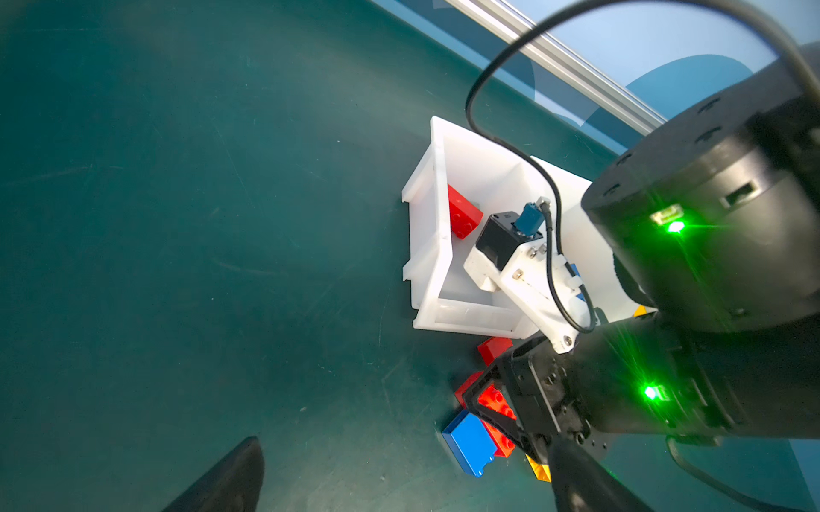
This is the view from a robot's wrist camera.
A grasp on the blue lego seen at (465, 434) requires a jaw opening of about 34 mm.
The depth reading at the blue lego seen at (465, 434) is 241 mm.
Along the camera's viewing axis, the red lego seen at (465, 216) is 312 mm out.
